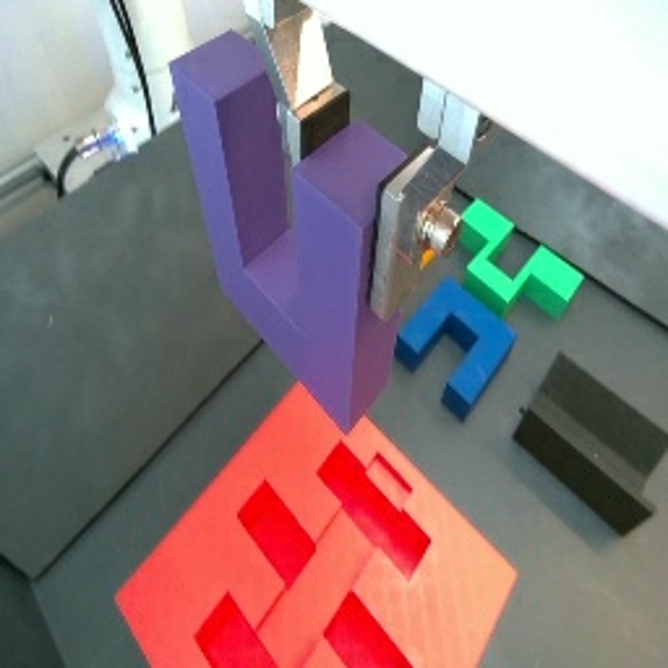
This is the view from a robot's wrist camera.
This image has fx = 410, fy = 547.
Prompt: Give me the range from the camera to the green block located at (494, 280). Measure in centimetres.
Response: It's 50.8 cm away.

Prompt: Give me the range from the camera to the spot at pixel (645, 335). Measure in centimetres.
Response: It's 50.5 cm away.

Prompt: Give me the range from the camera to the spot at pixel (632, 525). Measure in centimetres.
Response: It's 37.6 cm away.

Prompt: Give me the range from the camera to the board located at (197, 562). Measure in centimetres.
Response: It's 33.3 cm away.

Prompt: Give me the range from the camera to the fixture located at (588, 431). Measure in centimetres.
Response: It's 43.7 cm away.

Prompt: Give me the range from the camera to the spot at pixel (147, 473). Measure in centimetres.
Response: It's 42.6 cm away.

